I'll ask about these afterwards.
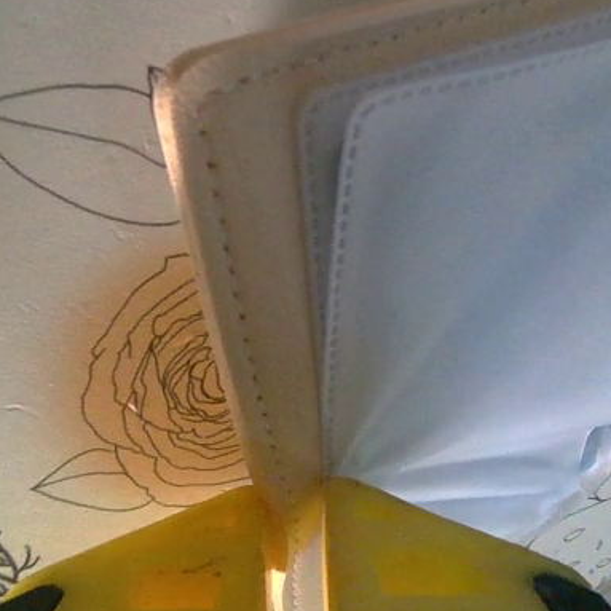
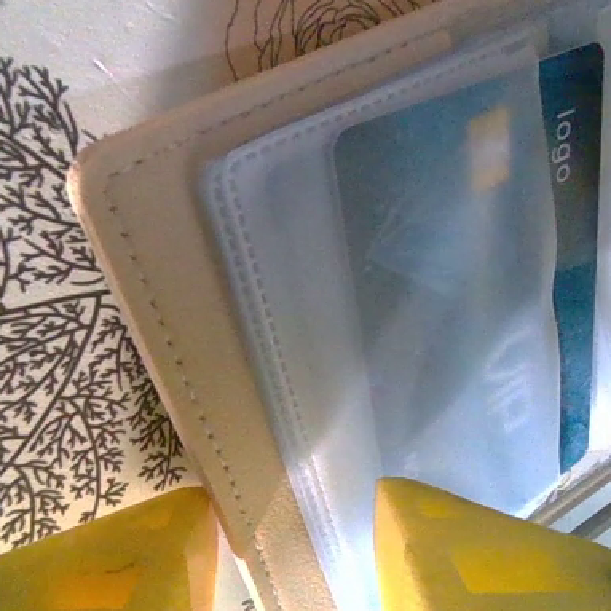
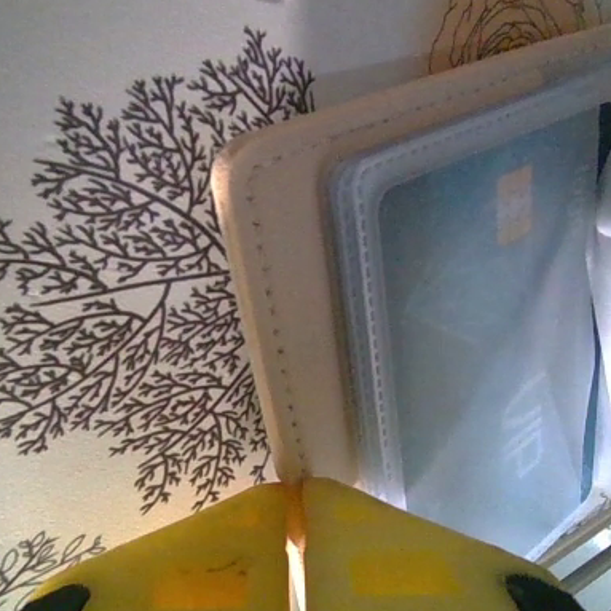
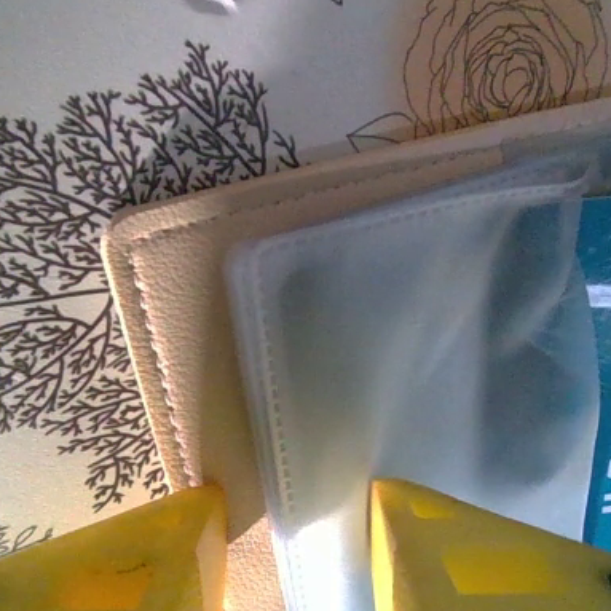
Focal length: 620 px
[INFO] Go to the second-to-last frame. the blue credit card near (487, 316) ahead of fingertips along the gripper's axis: 2.1 cm
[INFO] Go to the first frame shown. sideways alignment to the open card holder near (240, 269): left 0.7 cm
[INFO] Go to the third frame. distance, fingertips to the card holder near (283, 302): 3.4 cm
